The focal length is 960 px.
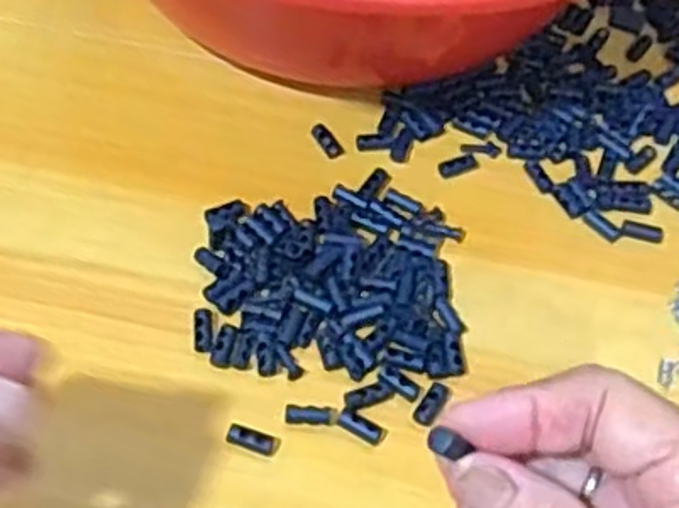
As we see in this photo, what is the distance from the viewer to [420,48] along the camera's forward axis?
18.83 inches

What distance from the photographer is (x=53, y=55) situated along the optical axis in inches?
19.50

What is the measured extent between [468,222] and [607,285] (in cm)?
7.0

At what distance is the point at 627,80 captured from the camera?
520 millimetres

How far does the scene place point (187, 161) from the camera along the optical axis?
1.509 feet

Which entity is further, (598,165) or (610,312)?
(598,165)

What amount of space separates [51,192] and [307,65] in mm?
140

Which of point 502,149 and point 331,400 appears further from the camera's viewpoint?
point 502,149

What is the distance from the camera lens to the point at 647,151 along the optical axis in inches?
19.40

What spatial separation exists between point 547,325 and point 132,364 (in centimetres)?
18.2

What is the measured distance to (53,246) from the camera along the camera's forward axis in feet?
1.39

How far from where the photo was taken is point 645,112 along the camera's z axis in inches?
19.92

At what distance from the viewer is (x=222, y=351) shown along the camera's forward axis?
404mm

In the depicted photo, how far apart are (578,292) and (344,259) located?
0.11m

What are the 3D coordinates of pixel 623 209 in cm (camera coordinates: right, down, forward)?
(13.8, -2.2, 46.9)

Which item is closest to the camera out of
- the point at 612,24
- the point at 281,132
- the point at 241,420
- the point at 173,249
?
the point at 241,420

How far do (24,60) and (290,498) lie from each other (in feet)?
0.88

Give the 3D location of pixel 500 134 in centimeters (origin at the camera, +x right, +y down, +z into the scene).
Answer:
(8.2, -6.1, 48.9)

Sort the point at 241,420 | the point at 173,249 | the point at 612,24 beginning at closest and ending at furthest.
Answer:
the point at 241,420 → the point at 173,249 → the point at 612,24

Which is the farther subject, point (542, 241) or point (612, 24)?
point (612, 24)

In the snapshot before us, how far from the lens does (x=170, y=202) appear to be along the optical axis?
0.45 meters

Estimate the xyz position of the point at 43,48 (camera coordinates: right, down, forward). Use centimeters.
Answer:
(-15.5, -10.7, 49.6)

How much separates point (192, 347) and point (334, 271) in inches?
2.78
